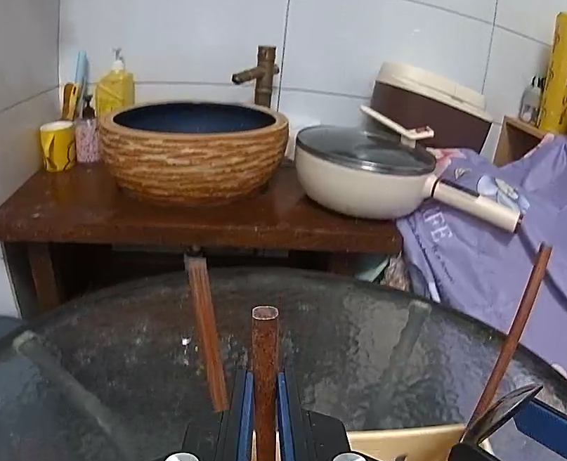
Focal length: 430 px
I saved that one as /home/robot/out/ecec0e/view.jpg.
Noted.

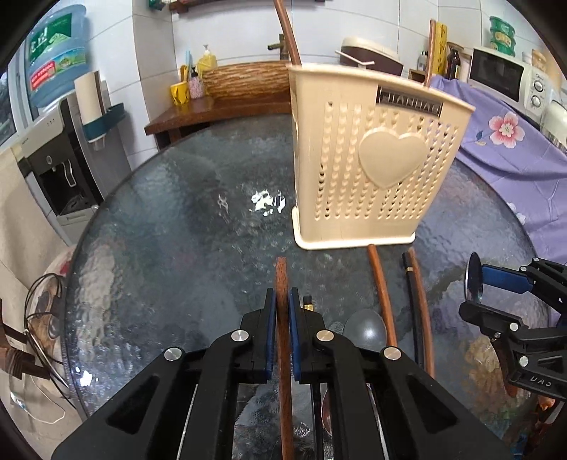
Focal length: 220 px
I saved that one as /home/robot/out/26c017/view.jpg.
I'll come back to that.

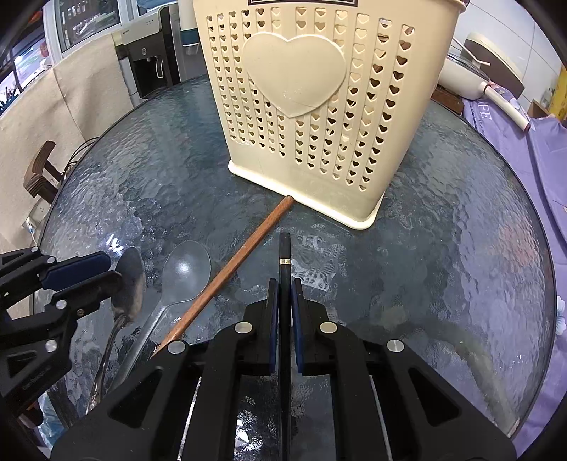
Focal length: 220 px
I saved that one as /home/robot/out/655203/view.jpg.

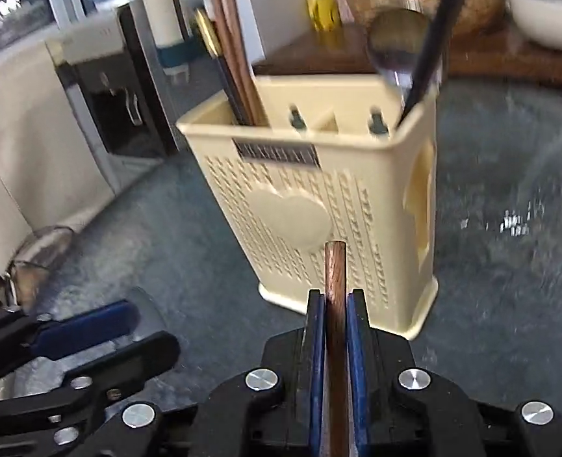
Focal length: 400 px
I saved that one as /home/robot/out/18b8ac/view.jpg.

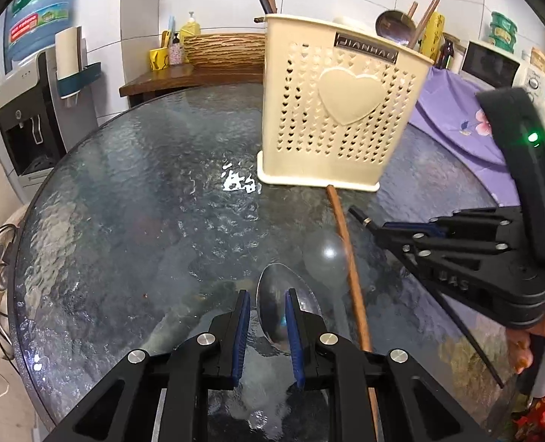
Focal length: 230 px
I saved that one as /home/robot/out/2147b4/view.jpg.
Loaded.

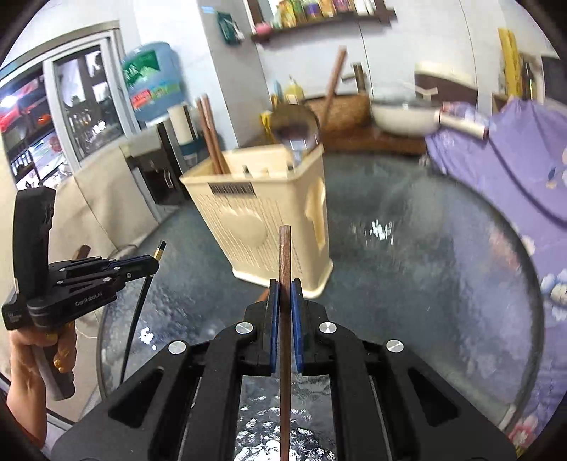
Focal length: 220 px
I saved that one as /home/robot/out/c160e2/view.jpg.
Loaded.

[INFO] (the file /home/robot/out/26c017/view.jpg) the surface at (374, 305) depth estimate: 0.17 m.
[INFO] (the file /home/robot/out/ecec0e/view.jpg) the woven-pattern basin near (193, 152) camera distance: 0.70 m.
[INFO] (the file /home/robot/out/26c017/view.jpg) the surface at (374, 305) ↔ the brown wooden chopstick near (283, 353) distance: 0.10 m.
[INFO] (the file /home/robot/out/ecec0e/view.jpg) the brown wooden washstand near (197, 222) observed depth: 0.74 m.
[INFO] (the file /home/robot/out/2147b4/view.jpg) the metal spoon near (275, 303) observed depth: 0.12 m.
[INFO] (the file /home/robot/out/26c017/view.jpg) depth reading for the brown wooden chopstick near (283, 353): 0.11 m.
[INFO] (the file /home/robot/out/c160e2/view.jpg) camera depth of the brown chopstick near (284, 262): 0.12 m.
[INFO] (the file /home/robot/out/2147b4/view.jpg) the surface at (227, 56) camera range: 0.61 m.
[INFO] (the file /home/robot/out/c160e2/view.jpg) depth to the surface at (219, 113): 0.89 m.
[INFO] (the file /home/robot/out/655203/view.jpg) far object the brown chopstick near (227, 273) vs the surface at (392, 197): The surface at (392, 197).
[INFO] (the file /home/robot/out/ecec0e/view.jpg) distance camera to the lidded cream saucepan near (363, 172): 0.74 m.
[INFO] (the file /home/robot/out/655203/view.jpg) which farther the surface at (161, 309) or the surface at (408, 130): The surface at (161, 309).
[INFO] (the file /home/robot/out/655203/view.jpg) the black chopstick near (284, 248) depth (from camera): 0.14 m.
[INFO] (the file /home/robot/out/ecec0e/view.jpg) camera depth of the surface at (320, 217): 0.81 m.
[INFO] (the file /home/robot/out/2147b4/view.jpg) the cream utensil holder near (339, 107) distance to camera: 0.17 m.
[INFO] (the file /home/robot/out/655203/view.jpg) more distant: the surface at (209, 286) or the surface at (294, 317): The surface at (209, 286).
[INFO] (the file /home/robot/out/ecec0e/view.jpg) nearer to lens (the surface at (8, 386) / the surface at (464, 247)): The surface at (8, 386).
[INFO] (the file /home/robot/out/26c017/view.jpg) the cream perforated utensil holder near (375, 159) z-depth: 0.13 m.
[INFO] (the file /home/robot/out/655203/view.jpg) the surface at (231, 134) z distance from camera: 0.15 m.
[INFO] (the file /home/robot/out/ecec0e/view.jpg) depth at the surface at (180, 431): 0.35 m.
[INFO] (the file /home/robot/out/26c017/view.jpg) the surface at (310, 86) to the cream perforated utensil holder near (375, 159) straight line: 0.07 m.
